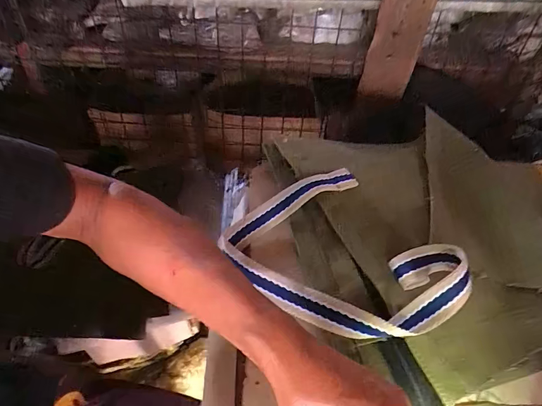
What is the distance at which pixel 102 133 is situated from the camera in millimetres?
1079

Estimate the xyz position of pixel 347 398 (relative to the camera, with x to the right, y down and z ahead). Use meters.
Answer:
(0.046, 0.116, 0.211)

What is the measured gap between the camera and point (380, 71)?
2.652 ft

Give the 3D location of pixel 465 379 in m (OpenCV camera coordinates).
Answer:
(0.169, 0.153, 0.309)

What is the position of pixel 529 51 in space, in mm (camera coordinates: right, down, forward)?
(677, -397, 929)

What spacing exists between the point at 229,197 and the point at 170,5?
0.573m

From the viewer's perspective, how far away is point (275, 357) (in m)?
0.226

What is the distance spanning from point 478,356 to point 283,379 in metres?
0.208

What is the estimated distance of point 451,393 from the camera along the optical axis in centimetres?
29.9

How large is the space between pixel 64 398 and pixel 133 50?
2.700ft

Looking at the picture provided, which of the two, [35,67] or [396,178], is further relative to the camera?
[35,67]

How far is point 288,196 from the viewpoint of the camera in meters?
0.416

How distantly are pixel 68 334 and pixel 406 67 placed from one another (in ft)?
3.050

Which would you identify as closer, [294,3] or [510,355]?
[510,355]

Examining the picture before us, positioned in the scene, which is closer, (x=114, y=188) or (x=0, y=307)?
(x=114, y=188)

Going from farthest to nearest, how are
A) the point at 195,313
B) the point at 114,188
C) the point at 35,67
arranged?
the point at 35,67 → the point at 114,188 → the point at 195,313

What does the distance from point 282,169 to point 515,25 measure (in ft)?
2.689

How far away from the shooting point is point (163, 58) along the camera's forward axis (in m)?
0.938

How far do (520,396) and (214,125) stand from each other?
0.926 metres

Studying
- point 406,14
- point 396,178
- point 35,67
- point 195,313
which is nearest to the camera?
point 195,313

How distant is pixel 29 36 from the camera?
2.973ft

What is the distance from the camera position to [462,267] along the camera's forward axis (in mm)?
333

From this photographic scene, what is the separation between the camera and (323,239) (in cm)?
39.1
